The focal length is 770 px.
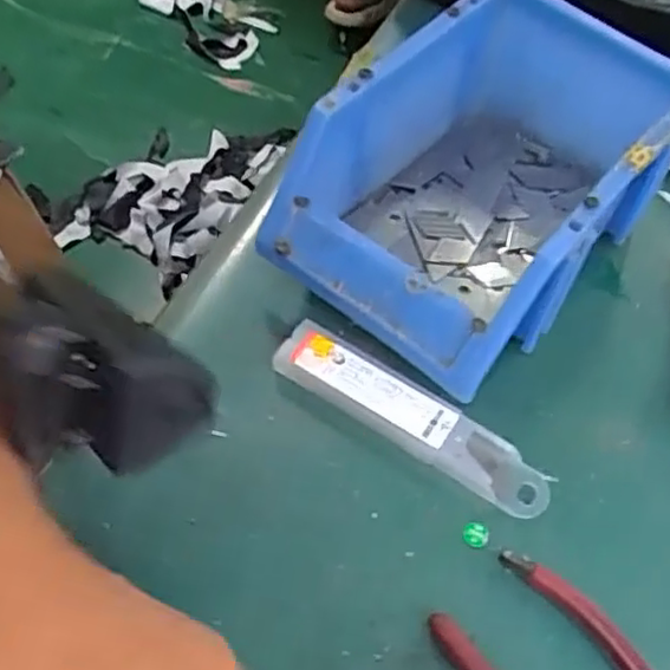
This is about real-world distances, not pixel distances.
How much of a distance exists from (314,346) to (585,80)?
0.192 metres

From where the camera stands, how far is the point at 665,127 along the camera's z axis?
323 mm

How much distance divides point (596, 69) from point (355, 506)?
0.240 metres

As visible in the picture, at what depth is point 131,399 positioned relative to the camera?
0.203 metres

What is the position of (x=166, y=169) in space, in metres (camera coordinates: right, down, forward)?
(-0.285, -0.280, 1.353)

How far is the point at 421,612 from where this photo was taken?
281mm

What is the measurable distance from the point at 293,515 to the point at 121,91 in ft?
4.464

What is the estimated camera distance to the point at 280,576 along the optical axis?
0.946ft

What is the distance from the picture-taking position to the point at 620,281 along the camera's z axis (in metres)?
0.369

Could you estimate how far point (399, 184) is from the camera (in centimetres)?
39.5

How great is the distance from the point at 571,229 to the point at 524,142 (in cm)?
14.7

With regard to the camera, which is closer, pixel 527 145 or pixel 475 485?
pixel 475 485

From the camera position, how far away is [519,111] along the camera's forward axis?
41.0 cm

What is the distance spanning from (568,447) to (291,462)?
0.117 meters

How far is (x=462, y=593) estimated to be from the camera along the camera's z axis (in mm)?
285

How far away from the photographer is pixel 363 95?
331mm

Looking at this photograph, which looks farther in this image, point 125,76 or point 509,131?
point 125,76

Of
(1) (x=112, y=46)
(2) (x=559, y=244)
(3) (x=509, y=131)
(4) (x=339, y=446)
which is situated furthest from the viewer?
(1) (x=112, y=46)

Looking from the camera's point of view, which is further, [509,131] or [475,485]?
[509,131]

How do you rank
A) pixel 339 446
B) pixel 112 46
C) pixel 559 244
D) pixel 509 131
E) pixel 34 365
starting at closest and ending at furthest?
1. pixel 34 365
2. pixel 559 244
3. pixel 339 446
4. pixel 509 131
5. pixel 112 46

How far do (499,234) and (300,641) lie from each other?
21.3cm

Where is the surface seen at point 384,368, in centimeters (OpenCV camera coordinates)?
(2.1, 1.4, 32.7)

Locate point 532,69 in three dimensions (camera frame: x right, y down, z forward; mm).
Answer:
(100, -133, 388)
